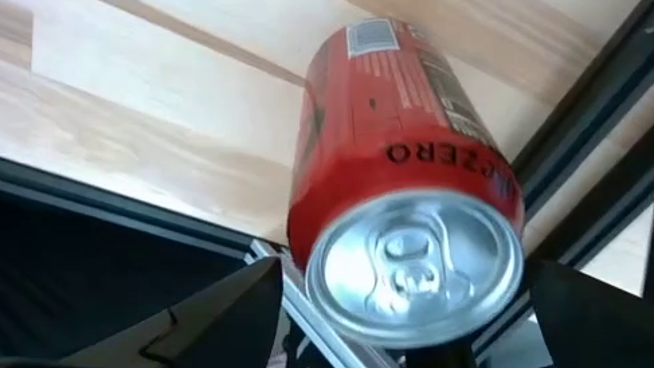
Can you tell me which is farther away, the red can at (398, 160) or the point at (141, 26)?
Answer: the point at (141, 26)
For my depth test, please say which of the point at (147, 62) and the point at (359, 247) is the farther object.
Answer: the point at (147, 62)
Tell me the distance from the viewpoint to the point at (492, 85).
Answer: 20.4 centimeters
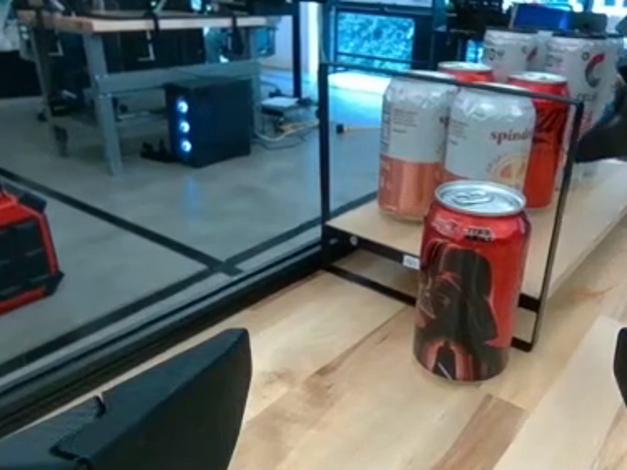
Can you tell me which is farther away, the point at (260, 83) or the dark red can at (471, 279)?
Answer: the point at (260, 83)
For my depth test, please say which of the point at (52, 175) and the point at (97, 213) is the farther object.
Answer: the point at (52, 175)
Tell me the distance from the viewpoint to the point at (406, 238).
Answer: 43.5 centimeters
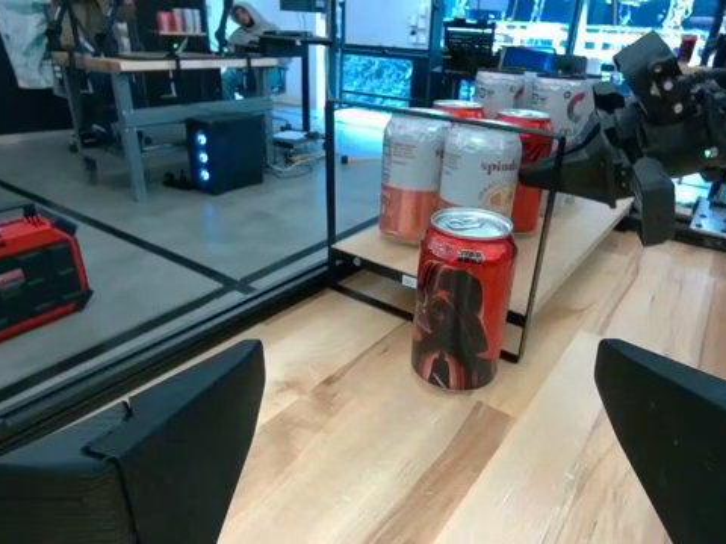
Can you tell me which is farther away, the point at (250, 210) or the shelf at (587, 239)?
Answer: the point at (250, 210)
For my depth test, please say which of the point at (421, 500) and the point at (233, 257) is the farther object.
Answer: the point at (233, 257)
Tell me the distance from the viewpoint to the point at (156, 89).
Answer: 327.8 centimeters
